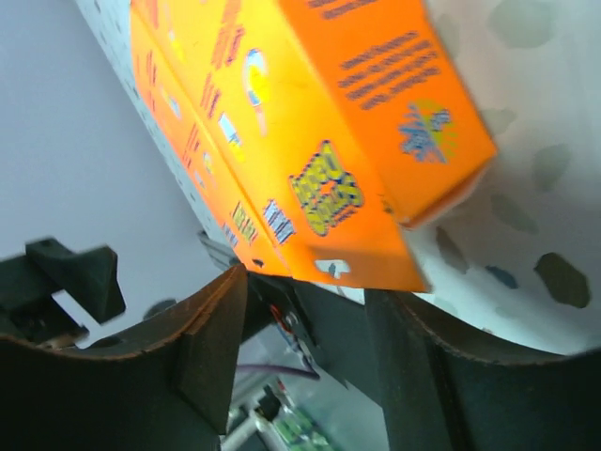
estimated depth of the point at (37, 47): 539 mm
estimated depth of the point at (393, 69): 92 mm
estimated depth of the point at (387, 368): 112 mm
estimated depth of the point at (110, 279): 262 mm
